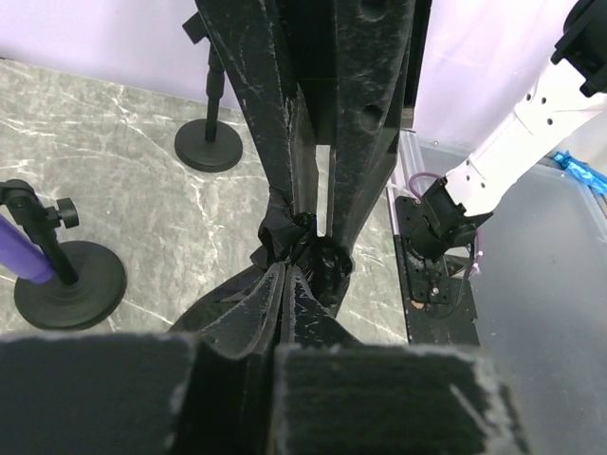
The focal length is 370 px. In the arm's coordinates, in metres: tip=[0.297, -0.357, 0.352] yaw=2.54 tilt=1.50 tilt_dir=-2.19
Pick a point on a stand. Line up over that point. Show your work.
Stand: pixel (85, 289)
Going straight down, the gripper lands at: (228, 412)
Gap right in the picture ≈ -0.183 m
Gap up in the picture ≈ 0.116 m
Picture right, in the arm's axes = (cos(yaw), sin(yaw)) = (cos(2.54), sin(2.54)) = (-0.824, 0.566)
Picture up, in the arm's axes = (-sin(yaw), cos(yaw)) = (-0.566, -0.824)
Move = gap right × picture right + gap up × picture up = -0.183 × (-0.824, 0.566) + 0.116 × (-0.566, -0.824) = (0.085, -0.199) m
New position = tip + move = (0.297, -0.357) + (0.085, -0.199) = (0.382, -0.556) m
Distance to move = √(0.085² + (-0.199)²) = 0.216 m
Lined up before moving (within 0.02 m)? 0.216 ≥ 0.02, so no
